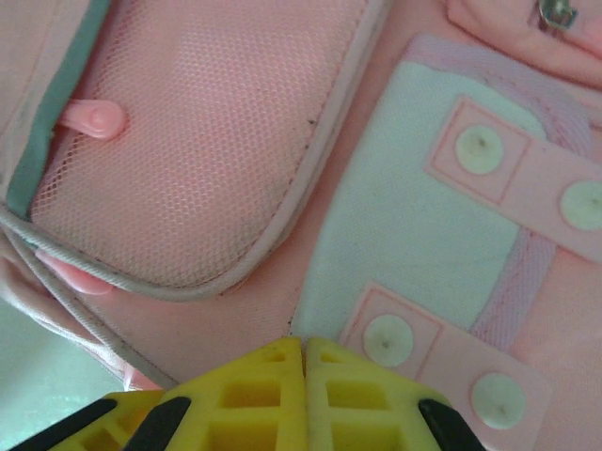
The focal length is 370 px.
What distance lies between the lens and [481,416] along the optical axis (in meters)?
0.094

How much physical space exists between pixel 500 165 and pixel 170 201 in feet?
0.295

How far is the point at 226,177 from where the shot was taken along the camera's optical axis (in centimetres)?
10.1

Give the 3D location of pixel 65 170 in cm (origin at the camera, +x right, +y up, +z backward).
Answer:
(-6.8, 1.6, -10.7)

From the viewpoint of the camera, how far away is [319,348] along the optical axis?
8.4 cm

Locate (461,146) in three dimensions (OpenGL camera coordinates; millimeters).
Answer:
(43, 21, -98)

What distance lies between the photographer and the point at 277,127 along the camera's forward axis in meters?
0.100

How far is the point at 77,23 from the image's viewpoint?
102 mm

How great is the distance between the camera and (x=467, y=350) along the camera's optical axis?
0.095 metres

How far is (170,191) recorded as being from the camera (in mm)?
102

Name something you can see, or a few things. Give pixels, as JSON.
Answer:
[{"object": "mesh pocket", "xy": [198, 132]}]

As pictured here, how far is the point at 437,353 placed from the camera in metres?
0.095

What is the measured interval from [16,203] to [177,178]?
48mm

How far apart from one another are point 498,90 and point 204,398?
103 mm

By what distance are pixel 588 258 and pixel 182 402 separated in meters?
0.104
